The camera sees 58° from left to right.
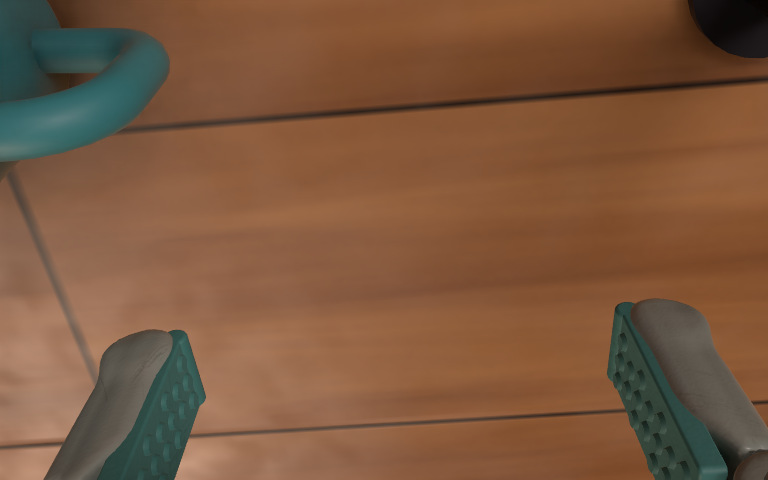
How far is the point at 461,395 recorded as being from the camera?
26.3cm

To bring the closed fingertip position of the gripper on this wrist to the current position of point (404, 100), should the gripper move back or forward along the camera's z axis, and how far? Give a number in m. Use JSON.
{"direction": "forward", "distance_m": 0.081}

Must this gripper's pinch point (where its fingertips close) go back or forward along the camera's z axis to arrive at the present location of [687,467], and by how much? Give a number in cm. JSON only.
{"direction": "back", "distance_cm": 3.1}

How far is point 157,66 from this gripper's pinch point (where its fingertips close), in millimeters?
82

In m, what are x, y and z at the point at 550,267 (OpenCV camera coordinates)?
(0.056, 0.009, 0.231)

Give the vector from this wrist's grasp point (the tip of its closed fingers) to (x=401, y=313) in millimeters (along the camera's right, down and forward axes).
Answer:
(3, 7, 123)

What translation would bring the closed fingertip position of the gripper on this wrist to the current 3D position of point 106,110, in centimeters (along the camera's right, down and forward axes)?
(-5.5, -4.3, 1.2)

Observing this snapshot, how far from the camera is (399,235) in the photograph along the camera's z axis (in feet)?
0.74

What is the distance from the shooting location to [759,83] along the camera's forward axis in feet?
0.65

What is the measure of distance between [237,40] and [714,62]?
0.13 m

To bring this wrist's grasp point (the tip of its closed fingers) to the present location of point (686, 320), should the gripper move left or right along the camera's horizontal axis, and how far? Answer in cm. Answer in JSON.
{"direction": "right", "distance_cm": 4.3}

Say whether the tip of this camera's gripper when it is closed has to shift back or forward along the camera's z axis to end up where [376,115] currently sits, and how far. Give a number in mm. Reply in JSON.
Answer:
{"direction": "forward", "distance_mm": 83}

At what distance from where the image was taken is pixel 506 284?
23.5cm

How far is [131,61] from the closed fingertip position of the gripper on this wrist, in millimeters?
81

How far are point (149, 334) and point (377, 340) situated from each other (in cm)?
14.1

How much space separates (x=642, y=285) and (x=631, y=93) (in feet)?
0.23

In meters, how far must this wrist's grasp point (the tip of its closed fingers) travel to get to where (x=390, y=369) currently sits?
0.14

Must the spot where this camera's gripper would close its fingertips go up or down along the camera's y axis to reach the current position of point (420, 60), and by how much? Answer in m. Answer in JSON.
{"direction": "up", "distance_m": 0.068}

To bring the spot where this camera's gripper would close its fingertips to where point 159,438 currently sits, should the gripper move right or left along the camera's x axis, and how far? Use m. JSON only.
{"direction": "left", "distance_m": 0.036}

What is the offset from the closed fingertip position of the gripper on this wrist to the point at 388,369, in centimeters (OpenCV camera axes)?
(-0.1, 2.9, 13.7)
